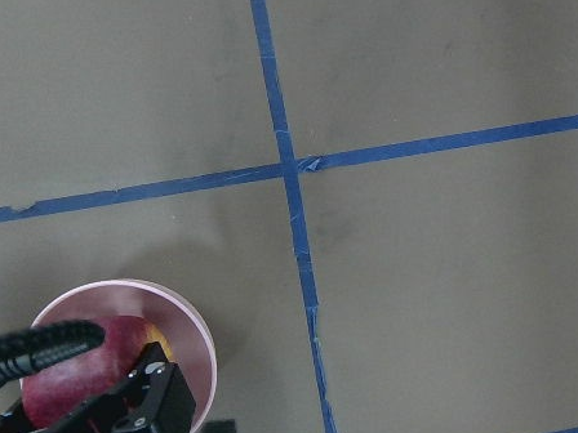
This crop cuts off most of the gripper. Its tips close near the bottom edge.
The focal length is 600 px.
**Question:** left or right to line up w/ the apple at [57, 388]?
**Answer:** left

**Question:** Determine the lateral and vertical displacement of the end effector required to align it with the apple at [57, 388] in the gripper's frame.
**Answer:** left: 186 mm / down: 55 mm

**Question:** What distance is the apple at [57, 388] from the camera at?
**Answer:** 328 mm

